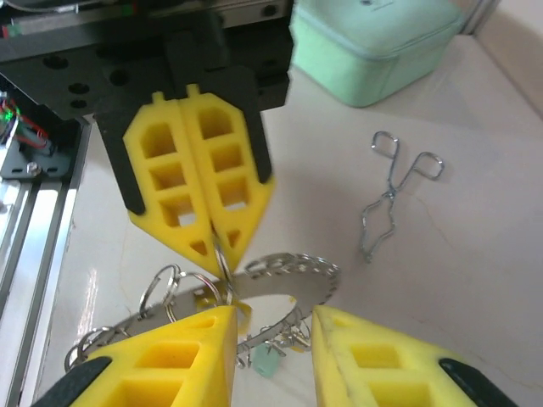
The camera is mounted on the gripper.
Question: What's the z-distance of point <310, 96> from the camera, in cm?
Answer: Looks like 51.0 cm.

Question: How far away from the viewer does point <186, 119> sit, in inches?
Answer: Estimated at 4.3 in.

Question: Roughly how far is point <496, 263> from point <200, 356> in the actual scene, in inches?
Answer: Straight line: 16.8 in.

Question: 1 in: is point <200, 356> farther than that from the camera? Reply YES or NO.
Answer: YES

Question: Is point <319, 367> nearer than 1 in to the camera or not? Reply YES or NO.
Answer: NO

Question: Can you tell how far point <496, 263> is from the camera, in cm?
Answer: That's 38.5 cm.

